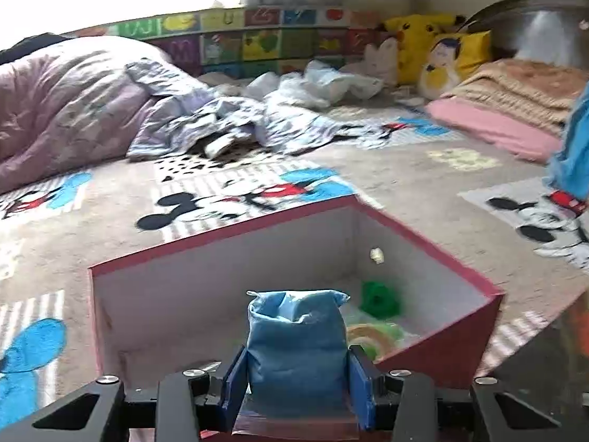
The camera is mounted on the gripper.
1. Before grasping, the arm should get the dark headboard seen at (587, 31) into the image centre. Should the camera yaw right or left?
Right
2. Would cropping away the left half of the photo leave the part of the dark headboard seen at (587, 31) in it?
Yes
